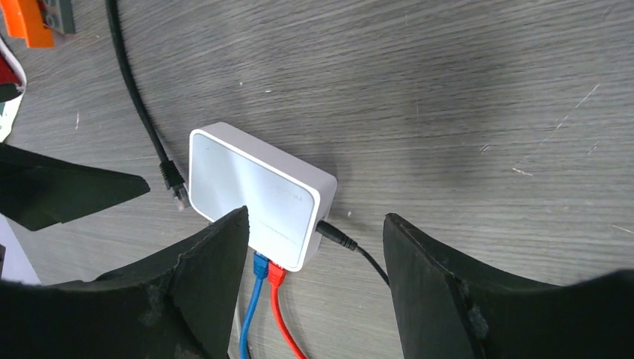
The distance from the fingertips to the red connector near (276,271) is 10.4 cm.
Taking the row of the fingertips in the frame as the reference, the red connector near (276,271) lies below it.
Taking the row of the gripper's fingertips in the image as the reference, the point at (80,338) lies below it.
